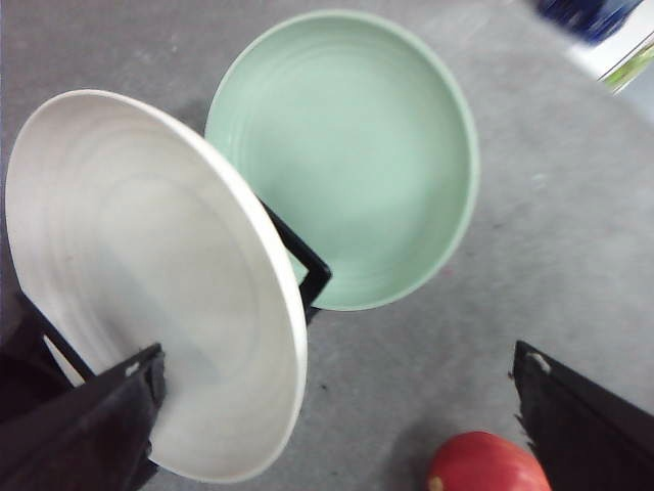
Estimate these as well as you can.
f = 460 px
Say the depth of the point at [525, 470].
Options: 29.0cm | 13.3cm | 63.4cm | 138.4cm

29.0cm

Tell me the depth offset from the point at [175, 253] to the point at [435, 293].
Options: 52.6cm | 17.1cm | 24.9cm | 36.2cm

17.1cm

What is the distance between the camera and the point at [390, 425]?
Options: 35.2cm | 67.5cm

35.2cm

Which lies at the greater depth: the point at [573, 415] or the point at [287, 296]?
Options: the point at [287, 296] | the point at [573, 415]

the point at [287, 296]

